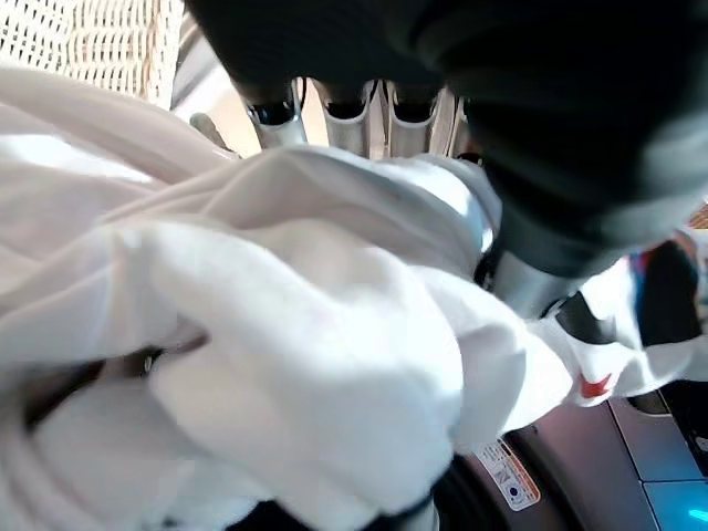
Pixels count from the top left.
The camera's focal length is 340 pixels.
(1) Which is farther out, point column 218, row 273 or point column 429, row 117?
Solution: point column 429, row 117
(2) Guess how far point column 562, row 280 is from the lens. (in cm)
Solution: 7.5 centimeters
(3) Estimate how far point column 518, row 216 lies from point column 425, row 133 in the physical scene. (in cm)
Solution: 7.9 centimeters
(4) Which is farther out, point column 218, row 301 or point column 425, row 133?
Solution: point column 425, row 133
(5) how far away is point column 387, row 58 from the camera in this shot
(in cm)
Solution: 6.3 centimeters
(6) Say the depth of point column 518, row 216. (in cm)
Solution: 6.4 centimeters
